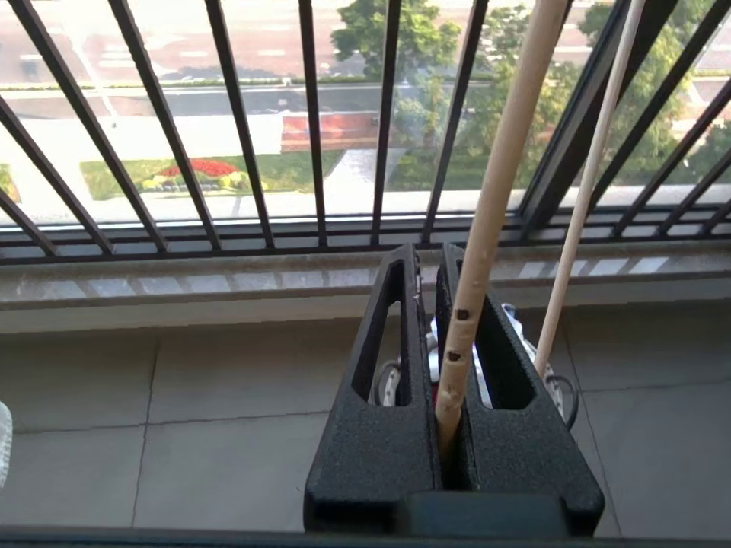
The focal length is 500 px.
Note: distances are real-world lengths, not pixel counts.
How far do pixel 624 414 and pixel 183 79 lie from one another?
1355 millimetres

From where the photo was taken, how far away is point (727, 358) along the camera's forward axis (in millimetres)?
1444

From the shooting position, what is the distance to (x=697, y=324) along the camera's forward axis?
148.2 cm

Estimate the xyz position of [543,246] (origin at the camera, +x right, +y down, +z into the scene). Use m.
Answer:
(0.452, -0.071, 1.259)

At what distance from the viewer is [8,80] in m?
0.788

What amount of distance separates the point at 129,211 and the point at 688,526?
5.172ft

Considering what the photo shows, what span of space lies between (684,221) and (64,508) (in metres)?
1.717

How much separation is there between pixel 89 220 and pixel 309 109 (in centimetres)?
56.3

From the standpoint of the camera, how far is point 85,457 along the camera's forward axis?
4.155 ft

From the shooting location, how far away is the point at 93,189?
1.038 m

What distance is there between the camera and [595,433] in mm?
1340

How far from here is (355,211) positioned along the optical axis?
1.177 metres

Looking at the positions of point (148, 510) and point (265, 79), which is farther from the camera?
point (148, 510)

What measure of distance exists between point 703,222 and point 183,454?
1.474 m

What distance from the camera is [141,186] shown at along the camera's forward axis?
1.037 metres

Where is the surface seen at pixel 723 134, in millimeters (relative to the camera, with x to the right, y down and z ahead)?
(739, -289, 1005)

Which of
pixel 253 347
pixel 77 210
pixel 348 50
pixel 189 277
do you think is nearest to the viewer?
pixel 348 50

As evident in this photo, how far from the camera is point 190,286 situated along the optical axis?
120.6cm

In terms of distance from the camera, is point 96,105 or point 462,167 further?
point 462,167

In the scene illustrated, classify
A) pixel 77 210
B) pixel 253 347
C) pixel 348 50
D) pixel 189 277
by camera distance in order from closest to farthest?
1. pixel 348 50
2. pixel 77 210
3. pixel 189 277
4. pixel 253 347

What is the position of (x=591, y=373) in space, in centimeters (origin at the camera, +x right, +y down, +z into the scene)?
(64.8, 28.6, 140.8)

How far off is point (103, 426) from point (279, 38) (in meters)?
1.074

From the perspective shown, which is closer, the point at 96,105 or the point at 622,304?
the point at 96,105
